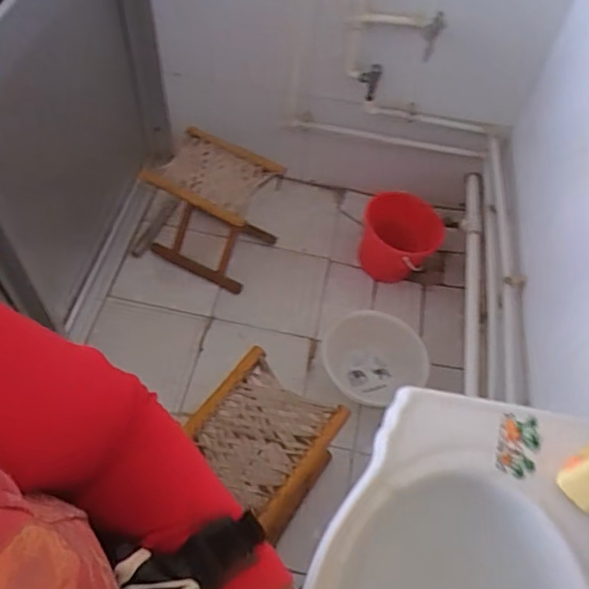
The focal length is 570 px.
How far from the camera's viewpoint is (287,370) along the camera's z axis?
1.621 meters

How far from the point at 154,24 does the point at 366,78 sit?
65.6 cm

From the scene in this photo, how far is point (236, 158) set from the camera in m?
1.638

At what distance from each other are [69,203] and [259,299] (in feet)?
2.095

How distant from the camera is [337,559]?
630 millimetres

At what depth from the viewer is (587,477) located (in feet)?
1.992

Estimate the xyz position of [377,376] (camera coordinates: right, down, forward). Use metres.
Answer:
(0.238, 0.234, 1.636)

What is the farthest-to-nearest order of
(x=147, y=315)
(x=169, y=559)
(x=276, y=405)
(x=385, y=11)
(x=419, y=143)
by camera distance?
1. (x=419, y=143)
2. (x=147, y=315)
3. (x=385, y=11)
4. (x=276, y=405)
5. (x=169, y=559)

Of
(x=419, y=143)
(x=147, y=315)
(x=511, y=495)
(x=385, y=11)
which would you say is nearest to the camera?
(x=511, y=495)

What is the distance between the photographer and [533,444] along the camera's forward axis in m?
0.710

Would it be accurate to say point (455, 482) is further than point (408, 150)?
No

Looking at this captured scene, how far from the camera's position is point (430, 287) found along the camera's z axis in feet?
6.173

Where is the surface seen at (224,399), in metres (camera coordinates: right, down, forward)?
(-0.143, 0.215, 1.168)

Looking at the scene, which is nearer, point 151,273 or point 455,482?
point 455,482

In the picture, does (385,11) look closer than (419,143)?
Yes

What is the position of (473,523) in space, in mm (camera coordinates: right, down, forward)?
(209, 268, 667)

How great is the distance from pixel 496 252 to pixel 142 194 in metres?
1.124

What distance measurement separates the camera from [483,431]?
0.712 metres

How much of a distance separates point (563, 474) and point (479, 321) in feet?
3.433

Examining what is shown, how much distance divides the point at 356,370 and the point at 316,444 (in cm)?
51.6

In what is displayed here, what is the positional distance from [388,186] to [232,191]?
0.697 metres

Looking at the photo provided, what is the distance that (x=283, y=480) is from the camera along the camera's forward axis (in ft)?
3.574

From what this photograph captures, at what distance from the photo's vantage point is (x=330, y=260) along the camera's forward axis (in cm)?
187.9
